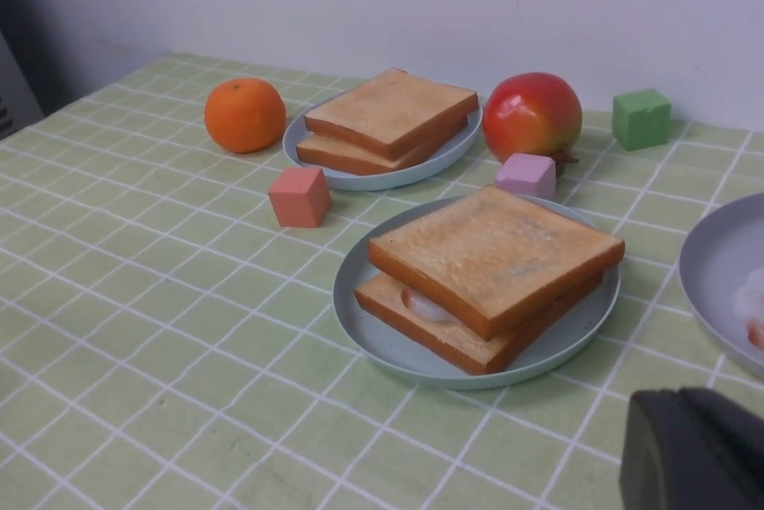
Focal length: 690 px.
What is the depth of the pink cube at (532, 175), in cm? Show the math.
Physical size ≈ 4.2 cm
Edges: (499, 170), (555, 179)
Size in the image = sqrt((555 - 499)^2 + (179 - 170)^2) = 57 px
Depth = focal length * physical size / size in the image = 690 * 4.2 / 57 = 50.8 cm
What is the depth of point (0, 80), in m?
1.046
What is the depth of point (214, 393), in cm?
43.8
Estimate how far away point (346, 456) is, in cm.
38.3
